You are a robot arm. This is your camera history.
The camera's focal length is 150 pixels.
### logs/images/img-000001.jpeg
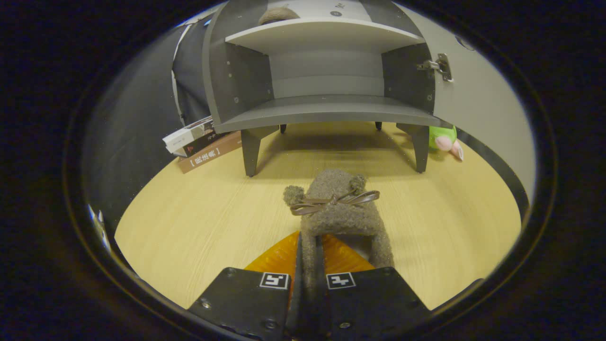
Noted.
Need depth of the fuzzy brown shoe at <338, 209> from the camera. Somewhere near 12.9 cm.
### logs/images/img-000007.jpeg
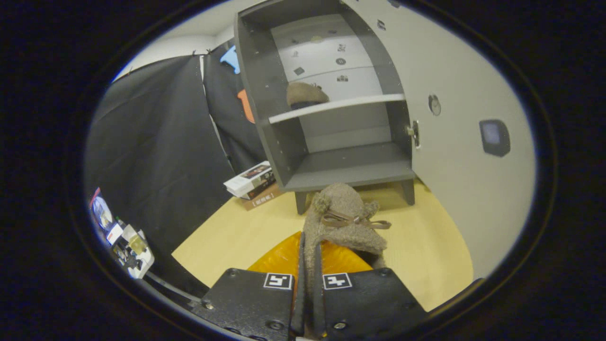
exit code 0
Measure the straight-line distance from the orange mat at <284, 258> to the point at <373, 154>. That's roughly 45.3 cm.
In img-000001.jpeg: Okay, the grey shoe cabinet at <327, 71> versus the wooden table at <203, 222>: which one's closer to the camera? Pretty sure it's the wooden table.
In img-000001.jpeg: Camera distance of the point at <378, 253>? Looks like 11.4 cm.
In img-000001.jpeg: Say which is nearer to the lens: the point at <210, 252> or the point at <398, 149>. The point at <210, 252> sits closer.
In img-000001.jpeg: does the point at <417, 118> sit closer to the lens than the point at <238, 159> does Yep.
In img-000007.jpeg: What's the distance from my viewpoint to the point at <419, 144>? 24.5 cm, roughly.
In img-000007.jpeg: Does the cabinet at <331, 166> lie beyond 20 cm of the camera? Yep.
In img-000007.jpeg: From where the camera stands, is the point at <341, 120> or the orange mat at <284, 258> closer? Looks like the orange mat at <284, 258>.
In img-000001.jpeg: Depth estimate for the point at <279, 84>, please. Roughly 36.8 cm.
